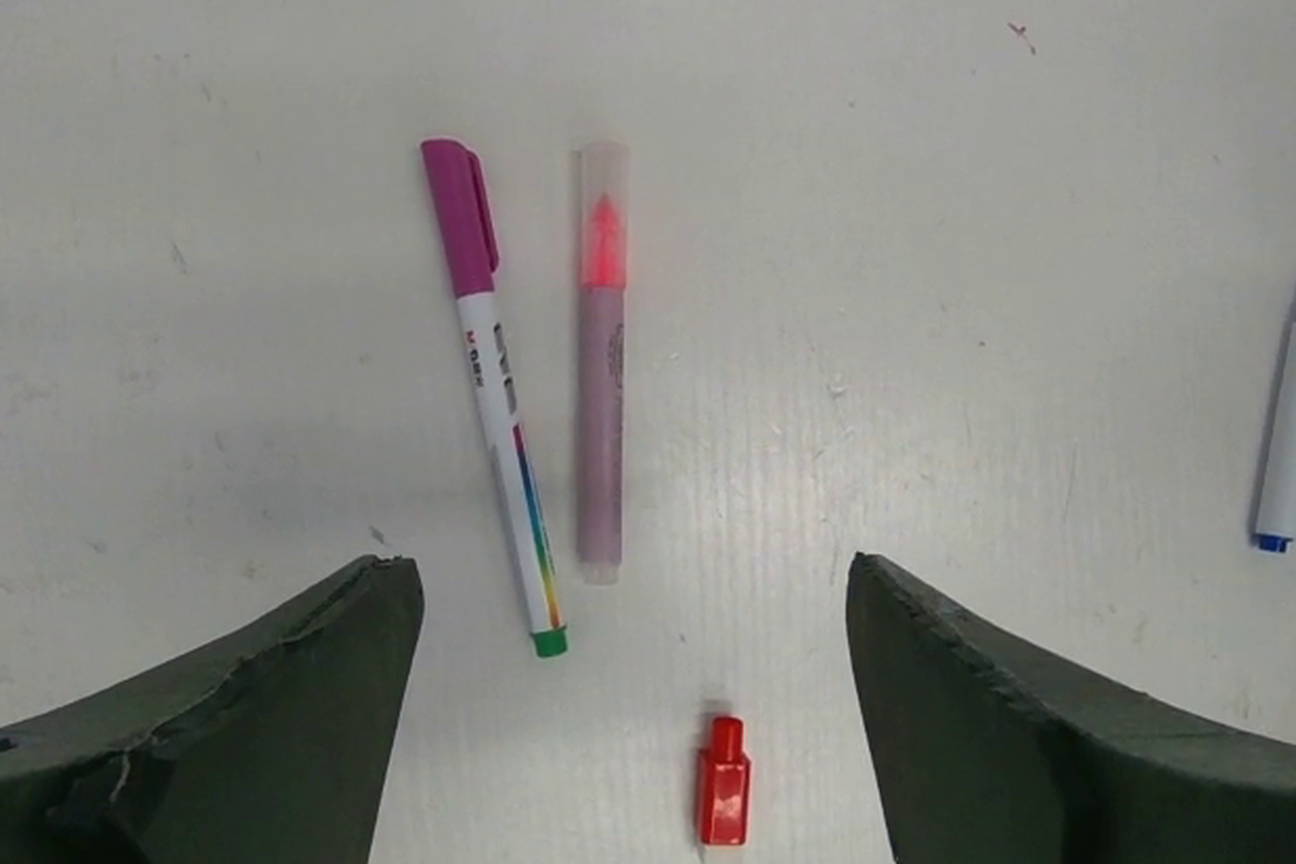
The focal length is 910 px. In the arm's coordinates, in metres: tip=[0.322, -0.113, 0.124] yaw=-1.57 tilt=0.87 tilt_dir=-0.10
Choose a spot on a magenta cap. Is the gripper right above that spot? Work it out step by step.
Magenta cap: pixel (451, 160)
Going straight down, the gripper lands at: (592, 521)
Offset right in the picture ≈ -0.037 m
Offset up in the picture ≈ 0.095 m
Picture right, in the arm's axes = (cos(yaw), sin(yaw)) = (cos(-1.57), sin(-1.57)) = (0.001, -1.000)
Picture up, in the arm's axes = (-sin(yaw), cos(yaw)) = (1.000, 0.001)
Move = offset right × picture right + offset up × picture up = -0.037 × (0.001, -1.000) + 0.095 × (1.000, 0.001) = (0.095, 0.037) m
New position = tip + move = (0.322, -0.113) + (0.095, 0.037) = (0.417, -0.076) m
Distance to move = √(0.095² + 0.037²) = 0.102 m
Lined up (within 0.02 m)? 0.102 ≥ 0.02, so no
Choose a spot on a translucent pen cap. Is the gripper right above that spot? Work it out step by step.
Translucent pen cap: pixel (604, 153)
Going straight down, the gripper lands at: (592, 521)
Offset right in the picture ≈ 0.004 m
Offset up in the picture ≈ 0.101 m
Picture right, in the arm's axes = (cos(yaw), sin(yaw)) = (cos(-1.57), sin(-1.57)) = (0.001, -1.000)
Picture up, in the arm's axes = (-sin(yaw), cos(yaw)) = (1.000, 0.001)
Move = offset right × picture right + offset up × picture up = 0.004 × (0.001, -1.000) + 0.101 × (1.000, 0.001) = (0.101, -0.004) m
New position = tip + move = (0.322, -0.113) + (0.101, -0.004) = (0.423, -0.117) m
Distance to move = √(0.101² + (-0.004)²) = 0.101 m
Lined up (within 0.02 m)? 0.101 ≥ 0.02, so no
